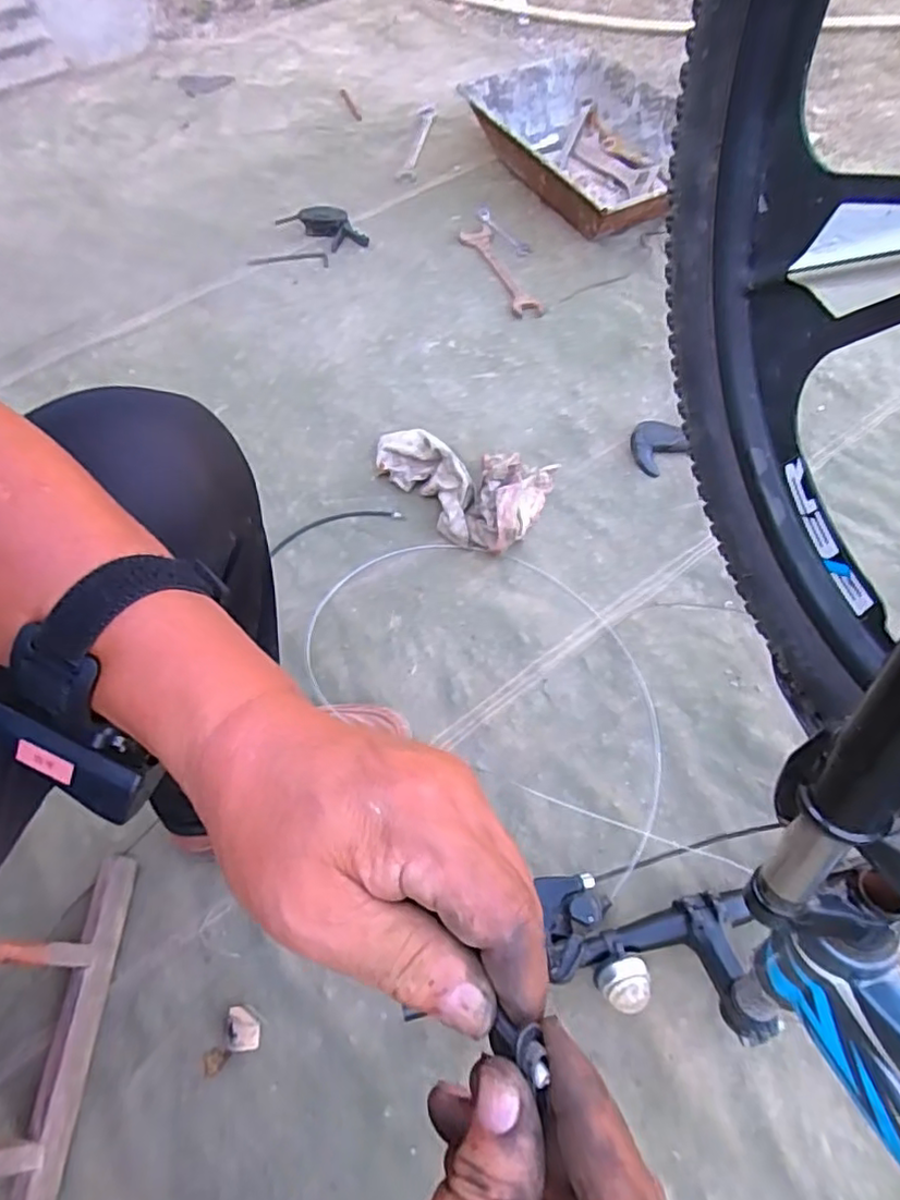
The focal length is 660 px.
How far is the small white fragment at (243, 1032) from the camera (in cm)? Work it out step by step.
Endpoints: (241, 1005), (241, 1053)
Real size ≈ 4.4 cm
Size in the image = 1053 − 1005 = 48 px
Depth = focal length × real size / size in the image = 660 × 4.4 / 48 = 60.5 cm
